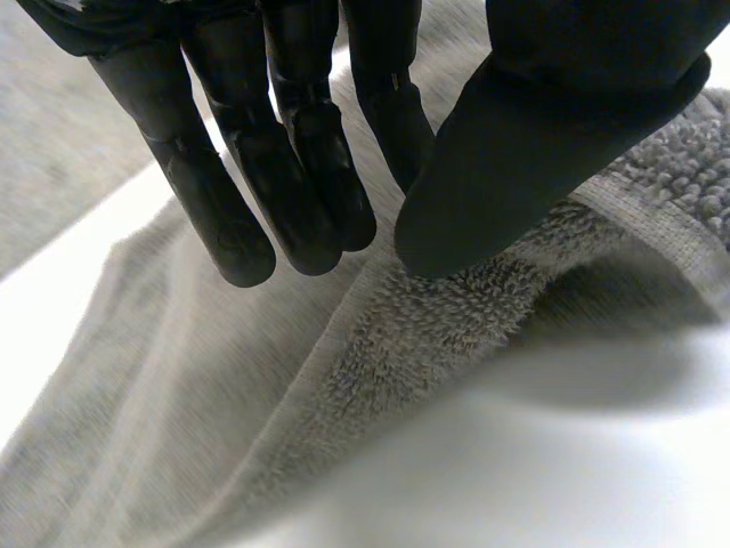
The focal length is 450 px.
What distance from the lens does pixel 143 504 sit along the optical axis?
0.16 metres

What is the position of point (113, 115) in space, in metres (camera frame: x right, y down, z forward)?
(-0.428, -0.275, 0.753)

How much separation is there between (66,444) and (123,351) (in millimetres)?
49

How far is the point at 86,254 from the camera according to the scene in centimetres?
47.9

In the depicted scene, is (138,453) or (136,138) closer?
(138,453)

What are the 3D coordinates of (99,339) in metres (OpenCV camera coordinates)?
(-0.143, 0.033, 0.239)

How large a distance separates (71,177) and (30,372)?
50.9cm

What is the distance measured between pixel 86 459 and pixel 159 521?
5.7cm

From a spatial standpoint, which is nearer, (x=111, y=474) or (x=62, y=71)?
(x=111, y=474)

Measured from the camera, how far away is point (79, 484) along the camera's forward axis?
17.6 centimetres

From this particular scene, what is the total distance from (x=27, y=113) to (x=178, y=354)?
669 mm

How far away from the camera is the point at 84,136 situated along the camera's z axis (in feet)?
2.34

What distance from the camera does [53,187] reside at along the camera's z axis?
26.38 inches

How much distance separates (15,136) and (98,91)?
0.16 metres

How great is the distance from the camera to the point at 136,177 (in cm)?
76.3

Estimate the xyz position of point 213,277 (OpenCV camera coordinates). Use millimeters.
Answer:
(-72, 0, 211)

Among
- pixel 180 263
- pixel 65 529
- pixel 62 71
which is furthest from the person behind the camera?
pixel 62 71

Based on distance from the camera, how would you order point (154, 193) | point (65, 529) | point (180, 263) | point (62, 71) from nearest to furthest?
point (65, 529)
point (180, 263)
point (154, 193)
point (62, 71)

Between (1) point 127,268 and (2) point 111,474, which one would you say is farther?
(1) point 127,268

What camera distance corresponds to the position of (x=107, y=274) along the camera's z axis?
27.7 cm

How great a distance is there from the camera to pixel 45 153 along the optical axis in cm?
66.3

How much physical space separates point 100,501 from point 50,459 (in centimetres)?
4.4

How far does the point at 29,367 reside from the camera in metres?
0.30
